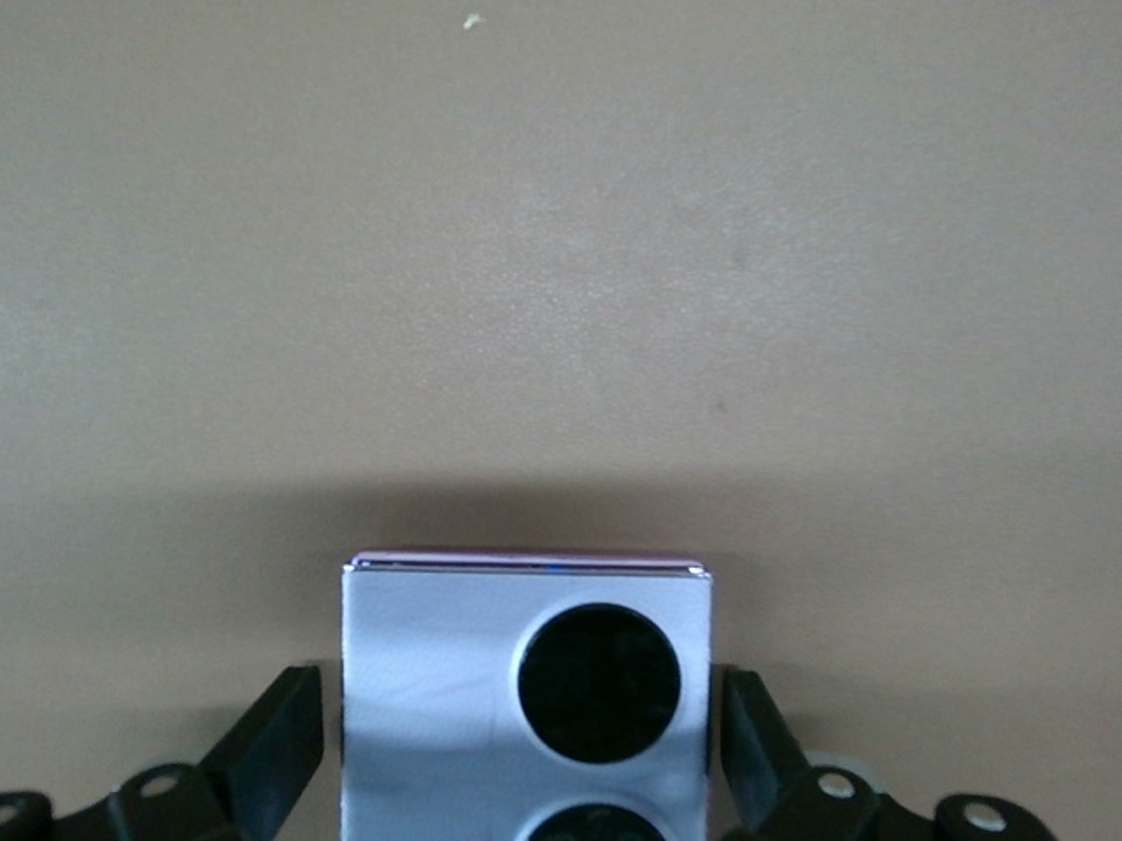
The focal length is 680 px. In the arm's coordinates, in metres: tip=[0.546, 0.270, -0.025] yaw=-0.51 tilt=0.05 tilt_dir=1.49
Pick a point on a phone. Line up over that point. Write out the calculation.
Phone: at (439, 657)
Spot straight below the gripper: (523, 684)
Error right in the picture ~ -0.013 m
Error up in the picture ~ 0.018 m
Picture right, in the arm's axes = (cos(yaw), sin(yaw)) = (cos(-0.51), sin(-0.51)) = (0.873, -0.488)
Picture up, in the arm's axes = (-sin(yaw), cos(yaw)) = (0.488, 0.873)
Move = error right * picture right + error up * picture up = -0.013 * (0.873, -0.488) + 0.018 * (0.488, 0.873) = (-0.003, 0.022) m
Goal = tip + move = (0.546, 0.270) + (-0.003, 0.022) = (0.543, 0.292) m
Length of the move = sqrt((-0.003)**2 + 0.022**2) = 0.022 m
Lined up to begin with (within 0.02 m)? 0.022 >= 0.02, so no
